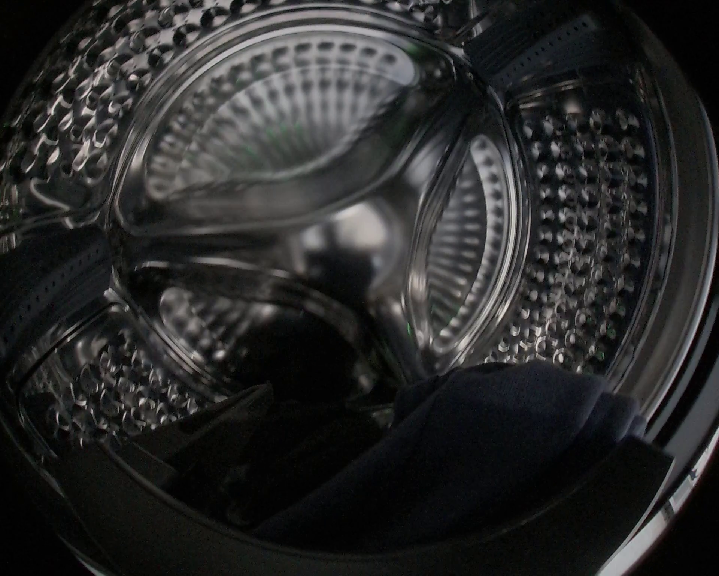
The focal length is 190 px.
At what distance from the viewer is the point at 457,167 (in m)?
0.154

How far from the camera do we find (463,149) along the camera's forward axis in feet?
0.513

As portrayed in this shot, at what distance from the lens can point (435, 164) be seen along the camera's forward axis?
0.141m

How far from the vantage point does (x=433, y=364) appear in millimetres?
249

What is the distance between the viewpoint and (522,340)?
20.1 cm

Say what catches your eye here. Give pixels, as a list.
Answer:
- drum (585, 226)

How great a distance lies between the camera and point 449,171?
15.1 cm

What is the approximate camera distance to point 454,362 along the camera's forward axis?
25.1 cm
